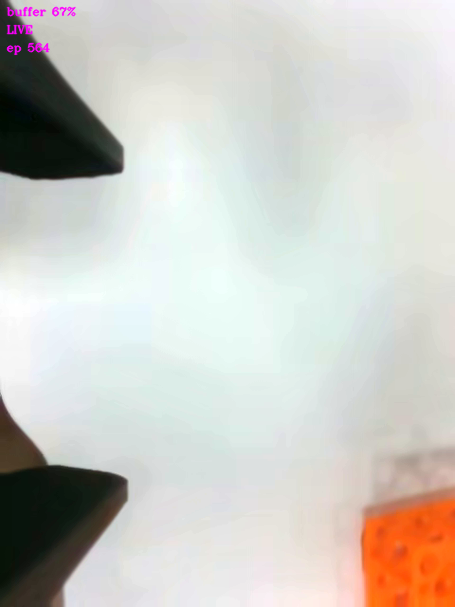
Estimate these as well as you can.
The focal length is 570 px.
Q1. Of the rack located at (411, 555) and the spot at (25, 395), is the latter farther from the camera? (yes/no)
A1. No.

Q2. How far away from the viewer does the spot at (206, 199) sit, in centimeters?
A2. 36.3 cm.

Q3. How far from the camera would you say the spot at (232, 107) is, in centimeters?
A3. 36.7 cm.

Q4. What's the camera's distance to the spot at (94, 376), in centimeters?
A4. 34.3 cm.

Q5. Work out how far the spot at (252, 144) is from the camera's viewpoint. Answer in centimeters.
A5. 37.4 cm.

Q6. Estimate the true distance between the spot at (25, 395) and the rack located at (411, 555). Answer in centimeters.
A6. 27.0 cm.

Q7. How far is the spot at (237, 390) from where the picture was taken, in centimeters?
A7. 37.9 cm.

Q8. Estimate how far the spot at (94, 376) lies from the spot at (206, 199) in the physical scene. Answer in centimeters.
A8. 12.9 cm.

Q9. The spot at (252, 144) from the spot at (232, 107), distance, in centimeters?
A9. 2.6 cm.

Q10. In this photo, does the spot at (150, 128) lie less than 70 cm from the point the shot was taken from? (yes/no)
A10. Yes.

